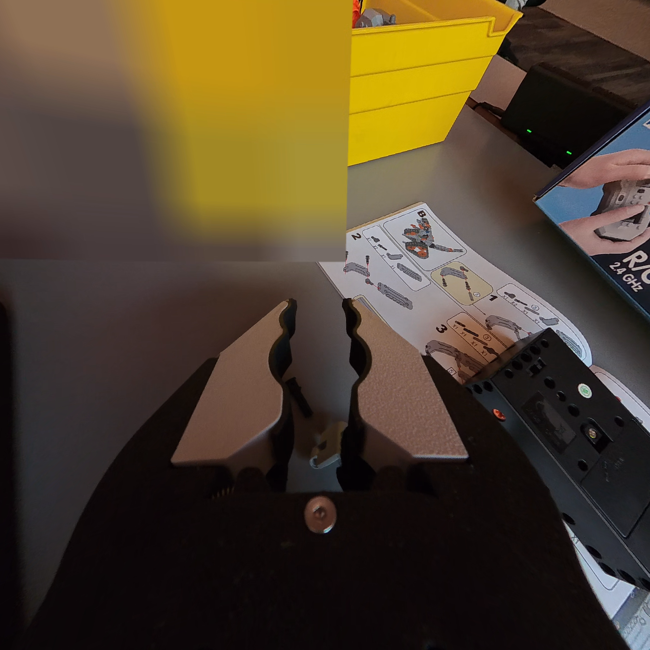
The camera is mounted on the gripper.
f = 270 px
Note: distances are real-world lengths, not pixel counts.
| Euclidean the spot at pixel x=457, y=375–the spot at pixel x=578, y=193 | 176 mm. |
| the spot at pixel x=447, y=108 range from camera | 269 mm. |
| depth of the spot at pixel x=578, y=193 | 206 mm. |
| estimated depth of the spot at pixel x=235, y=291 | 192 mm. |
